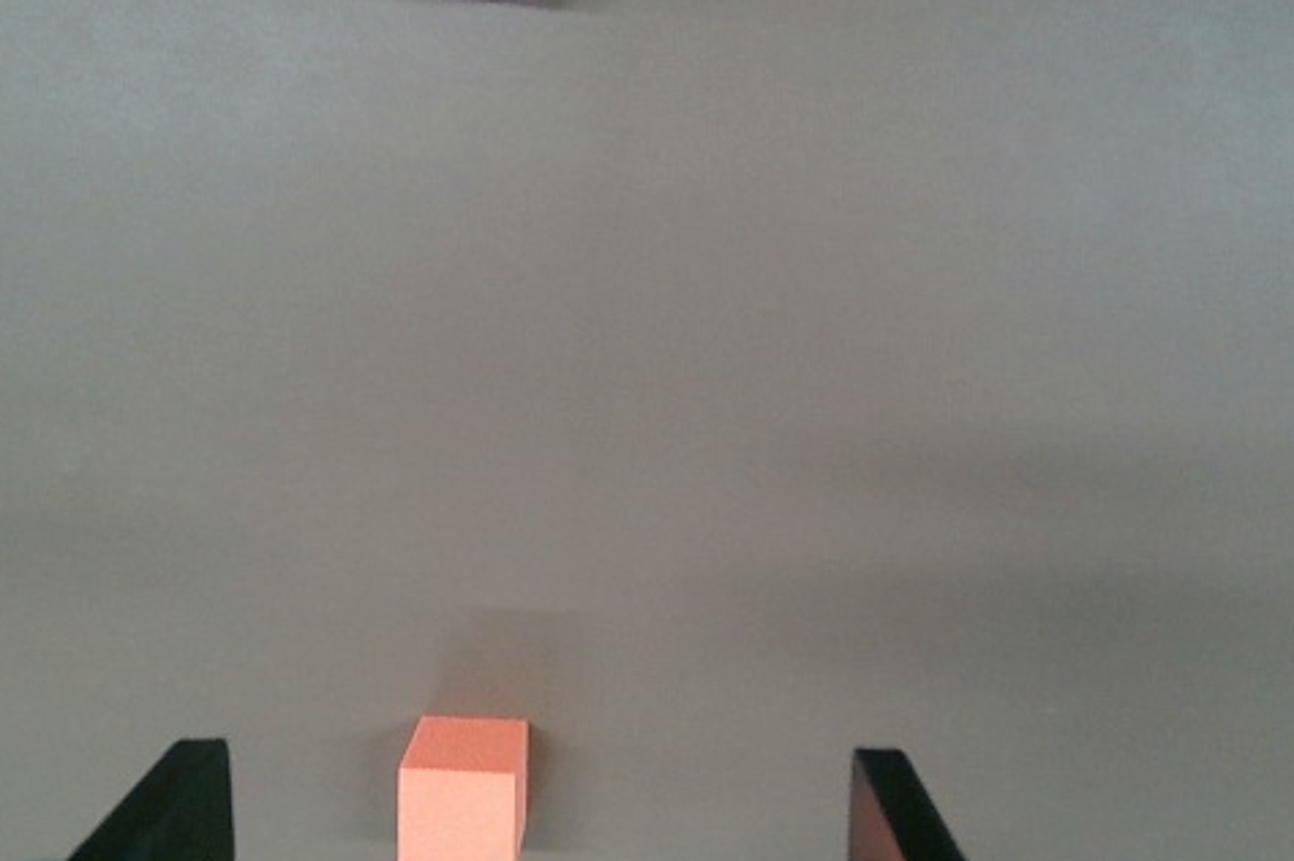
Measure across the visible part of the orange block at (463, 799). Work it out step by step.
Actual span ≈ 6.4 cm
Edge pixels: (399, 799), (524, 799)
Span in pixels = 524 - 399 = 125 px
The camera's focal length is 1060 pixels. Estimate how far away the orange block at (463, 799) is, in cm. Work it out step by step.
Distance from the camera = focal length · actual span / span in pixels = 1060 · 6.4 / 125 = 54.3 cm
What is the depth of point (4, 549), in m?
0.569
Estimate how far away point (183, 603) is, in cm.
57.3
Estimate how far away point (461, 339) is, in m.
0.547
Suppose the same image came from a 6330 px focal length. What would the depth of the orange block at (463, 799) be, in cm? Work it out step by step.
Distance from the camera = focal length · actual span / span in pixels = 6330 · 6.4 / 125 = 324.1 cm
